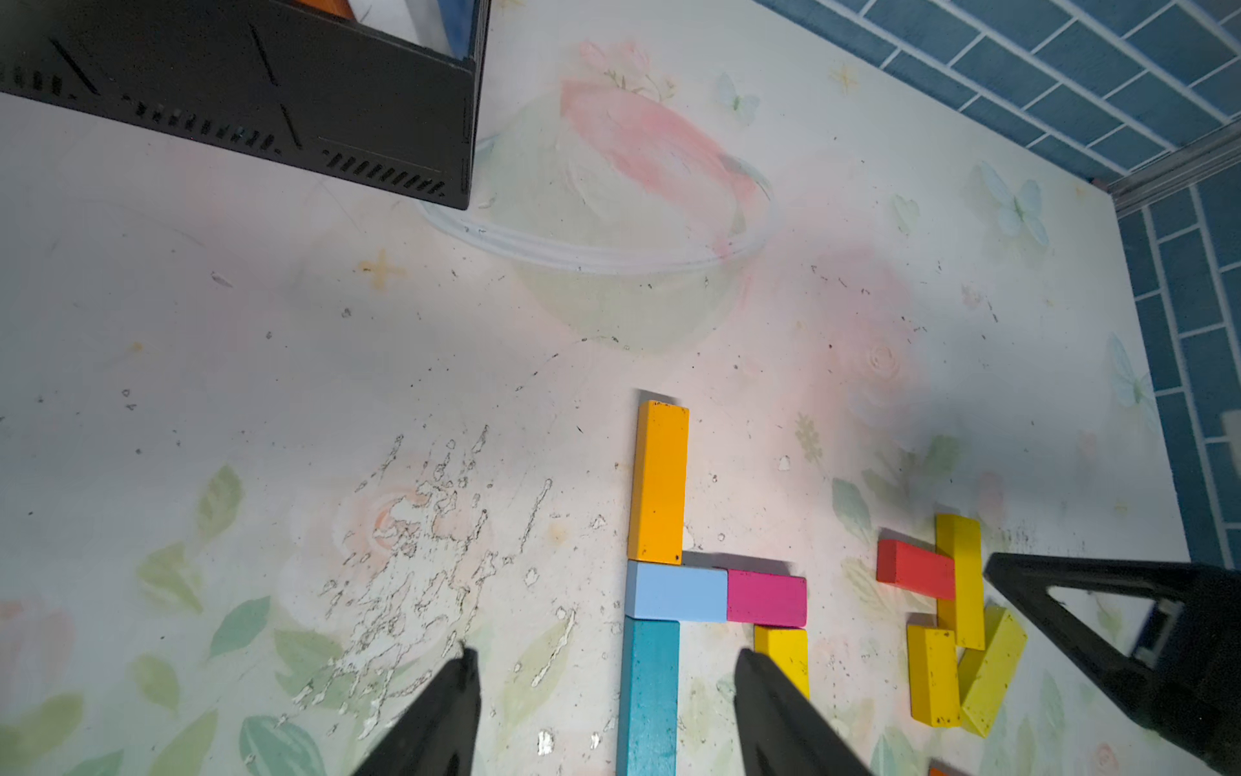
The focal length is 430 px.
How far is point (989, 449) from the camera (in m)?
0.387
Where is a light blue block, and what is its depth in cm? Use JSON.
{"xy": [682, 593], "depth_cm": 25.0}
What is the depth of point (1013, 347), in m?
0.430
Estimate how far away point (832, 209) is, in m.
0.378
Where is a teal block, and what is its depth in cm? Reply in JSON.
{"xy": [652, 637], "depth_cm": 24.1}
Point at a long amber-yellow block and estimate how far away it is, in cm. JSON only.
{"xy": [661, 454], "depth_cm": 26.1}
